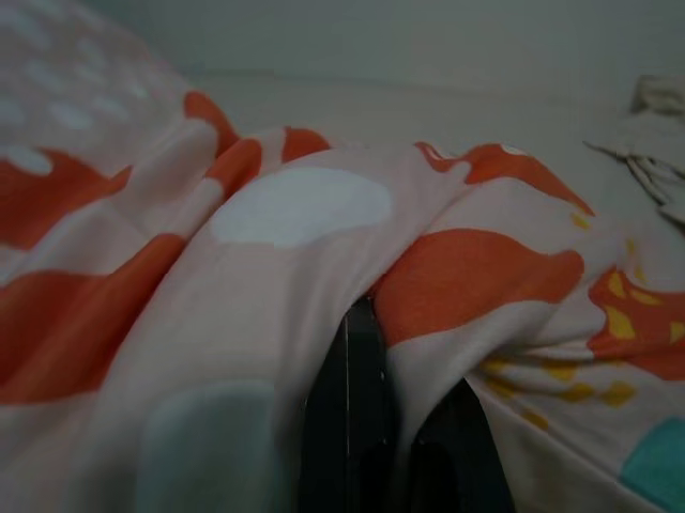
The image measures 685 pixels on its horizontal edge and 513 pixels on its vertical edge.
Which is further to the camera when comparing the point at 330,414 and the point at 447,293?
the point at 447,293

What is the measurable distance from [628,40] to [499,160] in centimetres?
93.6

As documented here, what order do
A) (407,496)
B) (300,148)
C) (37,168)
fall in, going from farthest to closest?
(300,148)
(37,168)
(407,496)

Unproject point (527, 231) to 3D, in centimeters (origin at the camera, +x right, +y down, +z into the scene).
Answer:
(4.6, -0.5, 10.9)

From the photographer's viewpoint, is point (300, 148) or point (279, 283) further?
point (300, 148)

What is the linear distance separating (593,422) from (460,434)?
0.05m

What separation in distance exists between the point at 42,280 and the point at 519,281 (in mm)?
107

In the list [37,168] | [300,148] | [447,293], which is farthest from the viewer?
[300,148]

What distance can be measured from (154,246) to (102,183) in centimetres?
3.9

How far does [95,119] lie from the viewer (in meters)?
0.14

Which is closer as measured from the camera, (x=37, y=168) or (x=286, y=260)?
(x=286, y=260)

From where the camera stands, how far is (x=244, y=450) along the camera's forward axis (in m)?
0.07

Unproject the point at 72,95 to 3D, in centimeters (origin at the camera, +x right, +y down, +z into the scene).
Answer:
(-9.1, -5.3, 14.5)

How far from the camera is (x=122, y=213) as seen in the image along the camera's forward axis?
4.67 inches

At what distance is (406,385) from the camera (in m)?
0.07

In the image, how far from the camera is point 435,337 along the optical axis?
3.13 inches

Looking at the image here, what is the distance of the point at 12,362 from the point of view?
0.288ft

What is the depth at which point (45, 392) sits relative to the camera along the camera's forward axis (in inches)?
3.34

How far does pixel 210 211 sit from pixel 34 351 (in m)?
0.05

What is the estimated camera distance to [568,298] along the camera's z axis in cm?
10.2

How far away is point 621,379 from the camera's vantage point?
9.9 centimetres

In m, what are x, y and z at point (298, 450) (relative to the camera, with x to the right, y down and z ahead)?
(-0.008, 0.034, 0.073)
